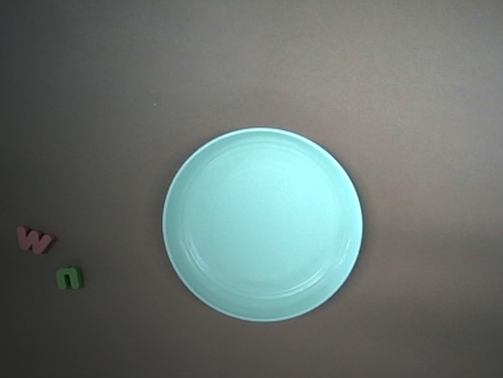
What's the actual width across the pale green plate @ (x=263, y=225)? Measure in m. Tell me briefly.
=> My estimate is 0.200 m.
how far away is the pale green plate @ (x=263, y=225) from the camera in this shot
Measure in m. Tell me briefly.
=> About 0.520 m from the camera.
